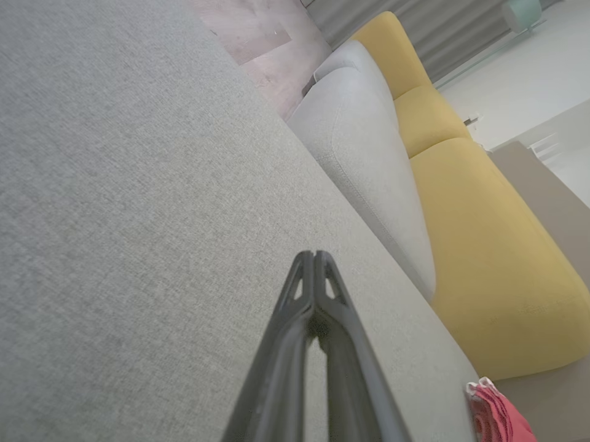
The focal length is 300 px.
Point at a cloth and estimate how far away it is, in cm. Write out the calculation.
Pixel: (501, 425)
Endpoints: (474, 422), (514, 407)
Apparent size = sqrt((514 - 474)**2 + (422 - 407)**2) = 43 px
Physical size ~ 6.3 cm
Depth = focal length * physical size / apparent size = 300 * 6.3 / 43 = 44.0 cm
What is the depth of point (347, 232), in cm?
37.3
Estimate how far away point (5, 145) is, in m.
0.124
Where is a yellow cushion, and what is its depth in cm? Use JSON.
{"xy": [512, 302], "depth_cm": 76.0}
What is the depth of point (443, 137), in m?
1.634
